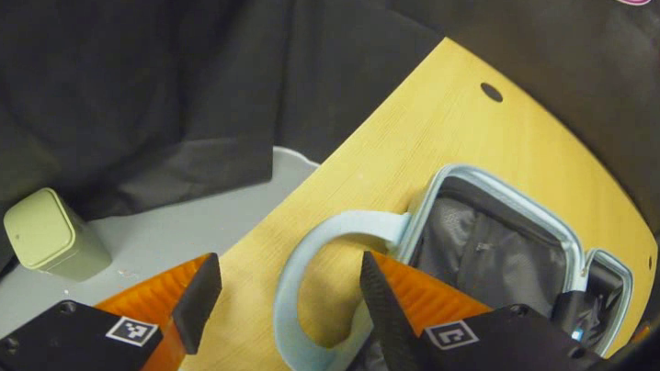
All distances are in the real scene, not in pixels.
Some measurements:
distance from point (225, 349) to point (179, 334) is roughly 11.3 centimetres
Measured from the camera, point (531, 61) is 46.4 centimetres away.
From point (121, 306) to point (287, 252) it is 14.8 centimetres.
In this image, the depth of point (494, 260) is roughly 24.0 centimetres.
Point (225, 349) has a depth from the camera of 16.7 centimetres.
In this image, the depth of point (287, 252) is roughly 22.2 centimetres.
